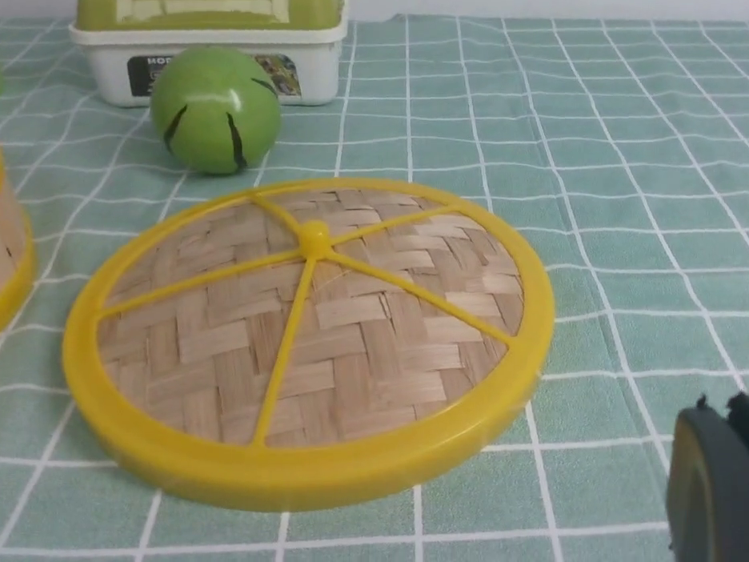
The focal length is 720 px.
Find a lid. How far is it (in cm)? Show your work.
Pixel: (307, 339)
Edges: (66, 374), (553, 316)
Size in pixels = √((553 - 66)² + (374 - 316)²) = 490 px
Physical size ≈ 20.8 cm
Depth = focal length · physical size / size in pixels = 720 · 20.8 / 490 = 30.6 cm
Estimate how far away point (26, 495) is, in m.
0.27
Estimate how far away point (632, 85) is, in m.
0.60
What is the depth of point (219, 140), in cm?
43.2
